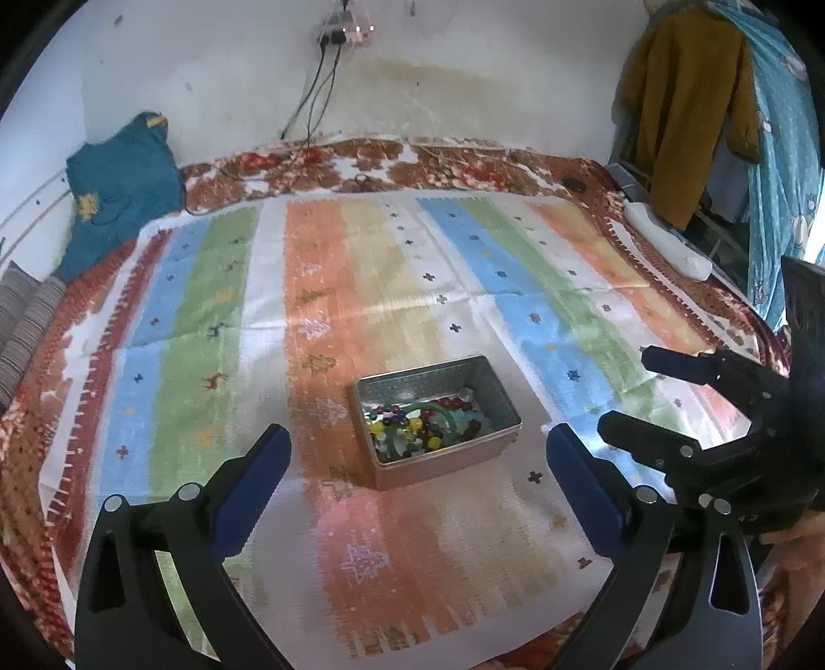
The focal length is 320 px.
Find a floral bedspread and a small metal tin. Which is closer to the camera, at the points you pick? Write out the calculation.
Floral bedspread: pixel (362, 165), depth ≈ 81.1 cm
Small metal tin: pixel (489, 384), depth ≈ 32.5 cm
Comparison: 32.5 < 81.1
Answer: small metal tin
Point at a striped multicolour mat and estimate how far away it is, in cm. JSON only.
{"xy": [412, 288], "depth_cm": 48.8}
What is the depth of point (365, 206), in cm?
67.2
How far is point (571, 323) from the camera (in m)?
0.49
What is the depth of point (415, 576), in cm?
21.9
